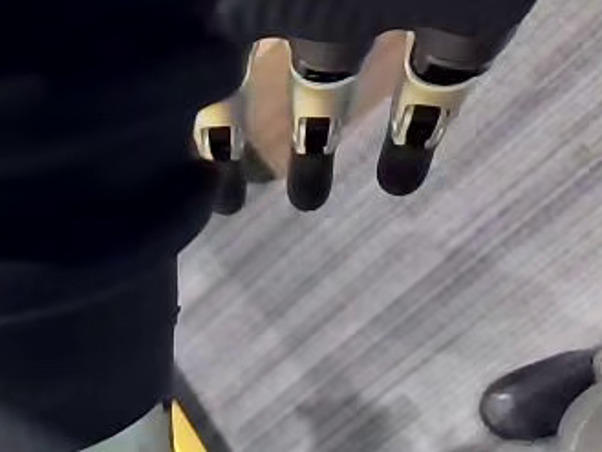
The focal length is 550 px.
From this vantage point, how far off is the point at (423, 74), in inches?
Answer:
roughly 5.9 inches
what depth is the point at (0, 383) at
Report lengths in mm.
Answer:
roughly 57 millimeters
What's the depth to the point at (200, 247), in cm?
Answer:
roughly 70.2 centimeters
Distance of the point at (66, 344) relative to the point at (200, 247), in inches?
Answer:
roughly 25.7 inches
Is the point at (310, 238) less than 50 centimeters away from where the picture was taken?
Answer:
no
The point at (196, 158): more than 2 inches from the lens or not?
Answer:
yes
